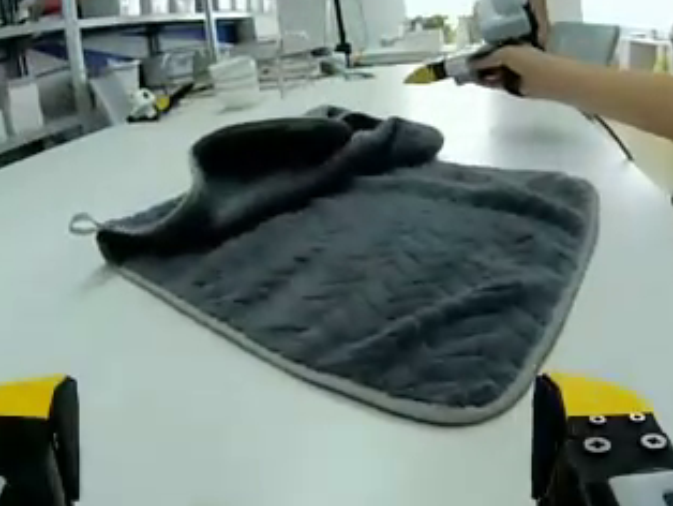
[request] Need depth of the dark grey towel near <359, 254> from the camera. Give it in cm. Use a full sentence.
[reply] The z-distance from the camera to the dark grey towel near <359, 254> is 31.9 centimeters.
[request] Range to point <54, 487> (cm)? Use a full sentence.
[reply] Looking through the camera, point <54, 487> is about 6.9 centimeters away.
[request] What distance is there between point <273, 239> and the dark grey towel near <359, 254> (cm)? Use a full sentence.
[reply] Measured in 3D, the distance from point <273, 239> to the dark grey towel near <359, 254> is 7.5 centimeters.
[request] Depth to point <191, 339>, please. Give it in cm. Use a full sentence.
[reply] In camera coordinates, point <191, 339> has a depth of 25.0 centimeters.
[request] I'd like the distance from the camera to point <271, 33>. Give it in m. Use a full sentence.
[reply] Along the camera's viewing axis, point <271, 33> is 4.782 meters out.
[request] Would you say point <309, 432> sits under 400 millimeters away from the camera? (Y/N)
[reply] Y.
